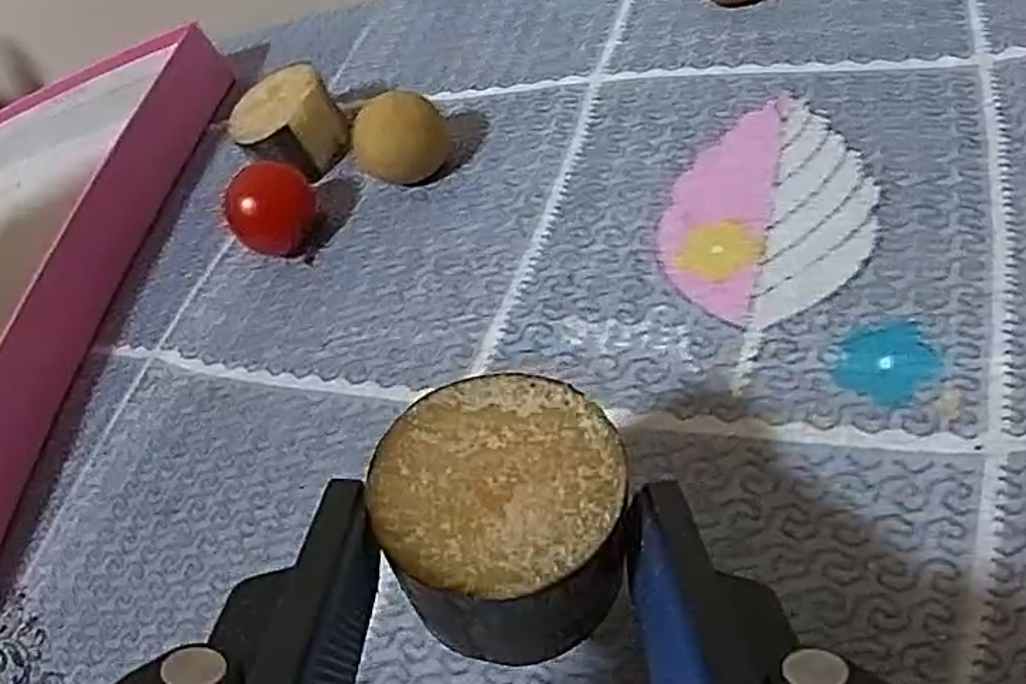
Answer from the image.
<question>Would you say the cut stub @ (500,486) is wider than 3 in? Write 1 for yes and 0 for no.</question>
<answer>0</answer>
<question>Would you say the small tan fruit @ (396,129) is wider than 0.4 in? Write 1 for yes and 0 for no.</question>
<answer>1</answer>
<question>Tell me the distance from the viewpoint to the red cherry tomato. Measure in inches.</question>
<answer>Roughly 9.1 in.</answer>
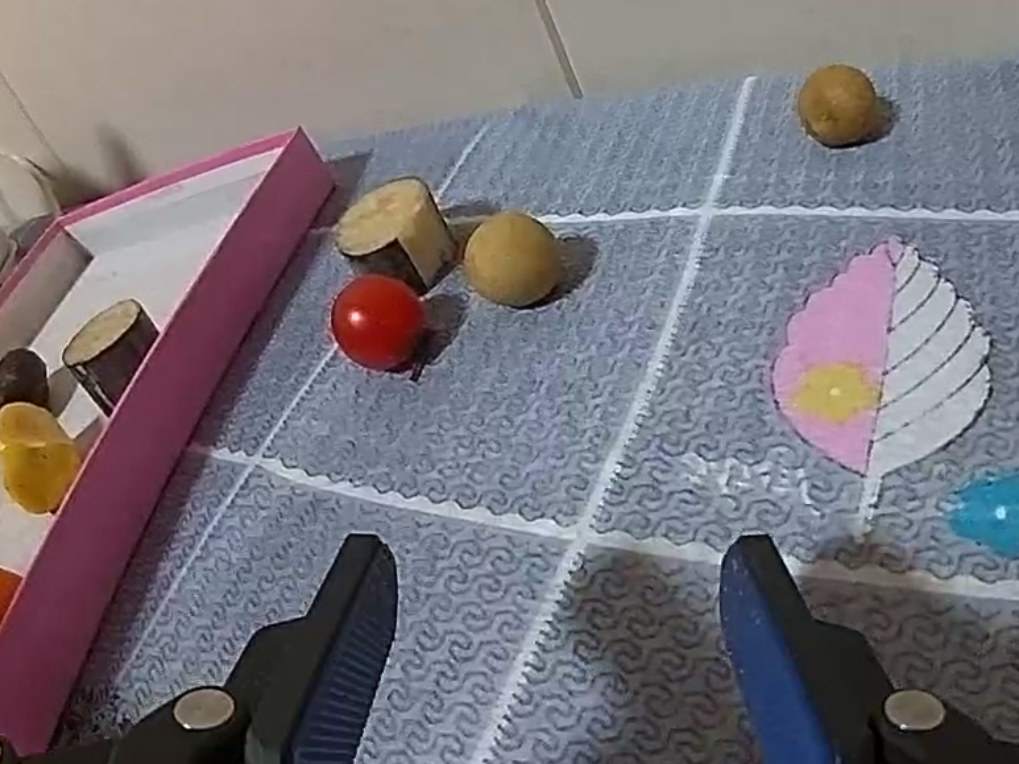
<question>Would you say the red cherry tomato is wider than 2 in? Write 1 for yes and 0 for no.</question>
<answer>0</answer>
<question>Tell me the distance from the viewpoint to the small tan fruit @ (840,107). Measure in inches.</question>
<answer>Roughly 8.6 in.</answer>
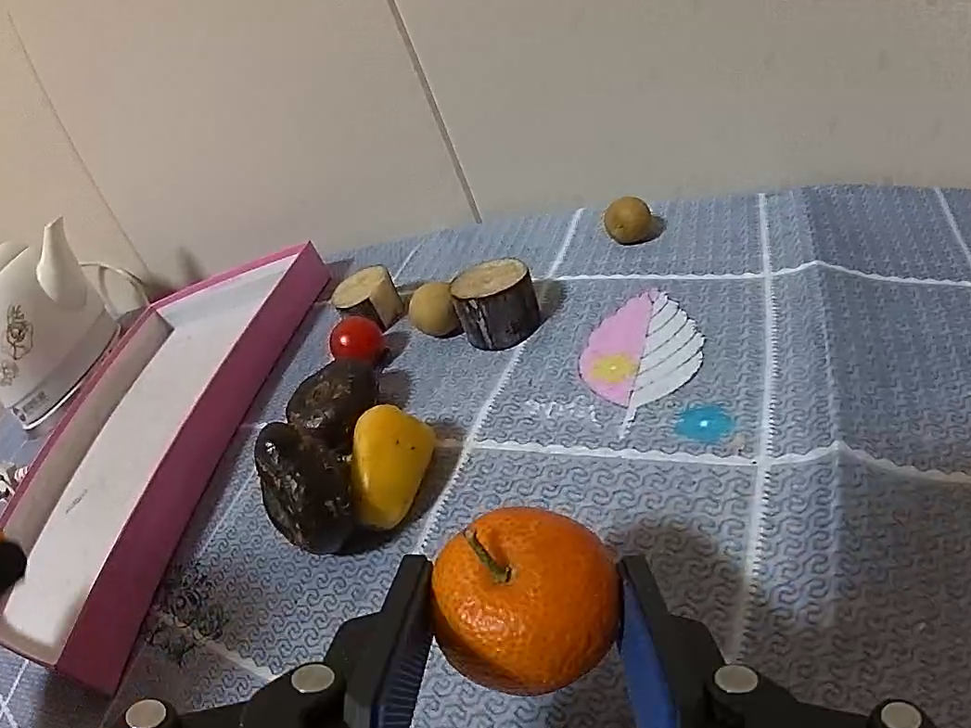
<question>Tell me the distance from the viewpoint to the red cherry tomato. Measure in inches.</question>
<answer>Roughly 10.2 in.</answer>
